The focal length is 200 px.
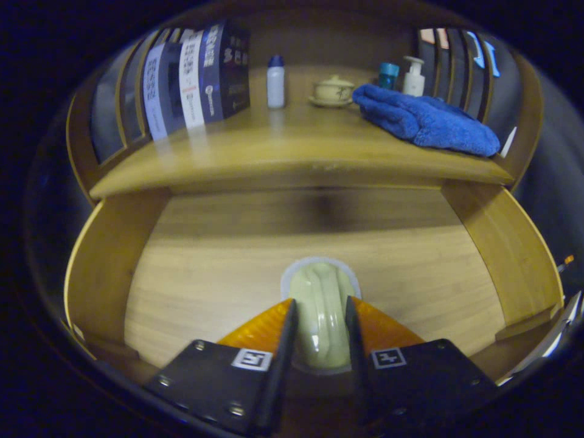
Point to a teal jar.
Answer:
(388, 75)

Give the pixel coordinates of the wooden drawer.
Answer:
[496,255]

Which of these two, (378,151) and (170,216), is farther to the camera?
(170,216)

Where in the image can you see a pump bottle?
(414, 76)

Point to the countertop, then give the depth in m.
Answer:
(271, 152), 0.161 m

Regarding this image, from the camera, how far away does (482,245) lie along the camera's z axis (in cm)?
18.0

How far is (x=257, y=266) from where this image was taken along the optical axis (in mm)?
210

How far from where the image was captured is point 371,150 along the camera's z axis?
6.32 inches

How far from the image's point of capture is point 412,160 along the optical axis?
0.148m

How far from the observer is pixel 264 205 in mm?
285

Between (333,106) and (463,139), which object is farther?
(333,106)

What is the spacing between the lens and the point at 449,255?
0.630 ft

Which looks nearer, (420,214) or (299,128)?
(299,128)

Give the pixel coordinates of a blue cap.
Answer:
(277, 61)

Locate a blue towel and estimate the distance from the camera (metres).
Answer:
(426,118), 0.137 metres

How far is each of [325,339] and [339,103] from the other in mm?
377

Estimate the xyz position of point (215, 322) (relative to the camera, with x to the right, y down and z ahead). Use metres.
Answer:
(-0.080, 0.113, 0.159)

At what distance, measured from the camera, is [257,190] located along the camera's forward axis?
0.315 meters

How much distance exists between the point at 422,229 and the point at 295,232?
17.4 centimetres

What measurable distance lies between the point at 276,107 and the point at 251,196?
198 mm

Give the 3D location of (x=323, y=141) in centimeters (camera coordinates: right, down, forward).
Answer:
(2.7, -8.6, 17.6)

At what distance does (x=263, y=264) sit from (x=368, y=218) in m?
0.152

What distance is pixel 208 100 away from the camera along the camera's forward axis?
24.0 cm
